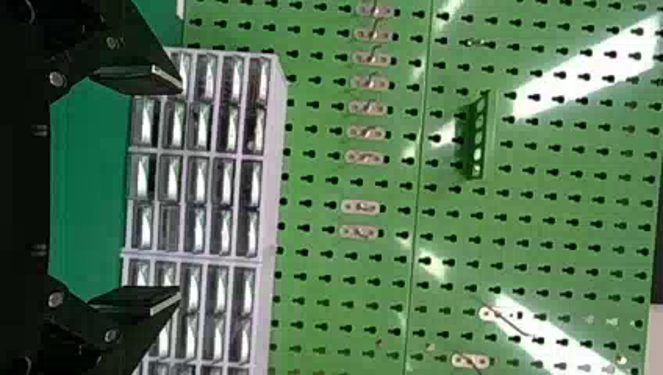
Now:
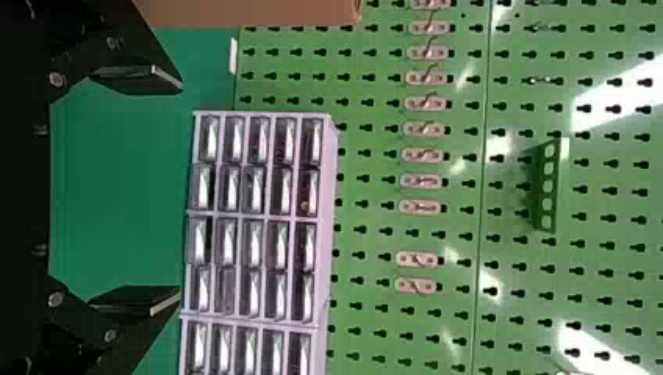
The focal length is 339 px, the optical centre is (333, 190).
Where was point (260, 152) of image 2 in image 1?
[206, 89]
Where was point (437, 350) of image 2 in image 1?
[377, 292]
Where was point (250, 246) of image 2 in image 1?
[196, 183]
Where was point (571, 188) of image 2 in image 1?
[499, 143]
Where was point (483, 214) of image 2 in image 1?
[422, 165]
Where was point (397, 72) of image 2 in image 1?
[346, 27]
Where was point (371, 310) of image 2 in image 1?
[316, 256]
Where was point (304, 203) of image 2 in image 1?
[250, 143]
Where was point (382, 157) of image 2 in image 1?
[329, 108]
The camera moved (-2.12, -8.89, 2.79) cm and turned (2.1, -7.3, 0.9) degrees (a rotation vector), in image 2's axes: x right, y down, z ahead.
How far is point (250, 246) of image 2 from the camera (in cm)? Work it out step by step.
In image 1: (196, 183)
Lens distortion: small
Corrected for the turn = (196, 183) rotated by (-2.1, 7.3, -0.9) degrees = (244, 197)
Parallax in y = 197 − 246 = -49 px
Pixels from centre = 197 − 190 = 7 px
Depth = (focal length × move down − pixels from centre × move ahead) / parallax = (339 × (-8.89) − 7 × 2.79) / (-49) = (-3013.71 − 19.53) / (-49) = -3033.24 / (-49) = 61.9 cm
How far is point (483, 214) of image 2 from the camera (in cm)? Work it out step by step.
In image 1: (422, 165)
Lens distortion: small
Corrected for the turn = (422, 165) rotated by (-2.1, 7.3, -0.9) degrees = (469, 175)
Parallax in y = 175 − 214 = -39 px
Pixels from centre = 175 − 190 = -15 px
Depth = (focal length × move down − pixels from centre × move ahead) / parallax = (339 × (-8.89) − (-15) × 2.79) / (-39) = (-3013.71 − (-41.85)) / (-39) = -2971.86 / (-39) = 76.2 cm
